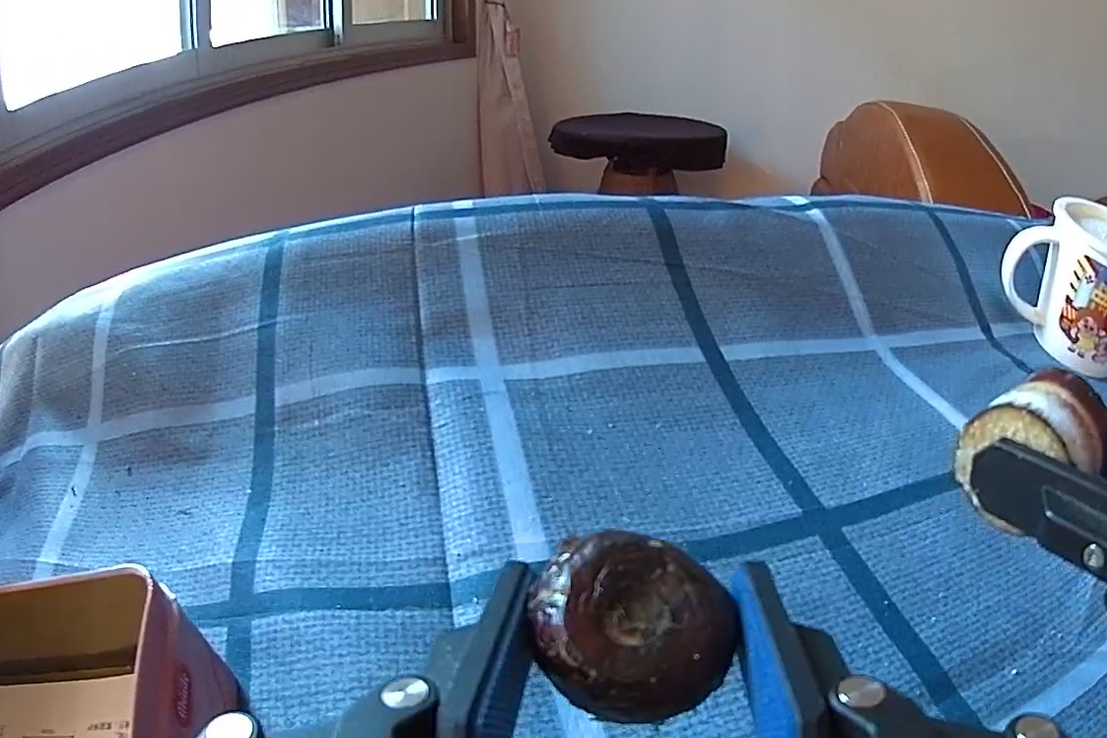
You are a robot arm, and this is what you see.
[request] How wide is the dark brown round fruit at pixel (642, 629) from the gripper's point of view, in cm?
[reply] Something like 3.7 centimeters.
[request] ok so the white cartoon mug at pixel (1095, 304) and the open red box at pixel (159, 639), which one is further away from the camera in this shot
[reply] The white cartoon mug is further.
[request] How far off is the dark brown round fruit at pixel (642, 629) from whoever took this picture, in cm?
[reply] Its depth is about 9.9 centimeters.
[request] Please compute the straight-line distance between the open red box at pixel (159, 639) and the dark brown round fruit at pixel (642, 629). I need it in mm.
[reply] About 117 millimeters.
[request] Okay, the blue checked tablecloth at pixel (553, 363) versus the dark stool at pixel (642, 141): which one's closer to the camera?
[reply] The blue checked tablecloth is in front.
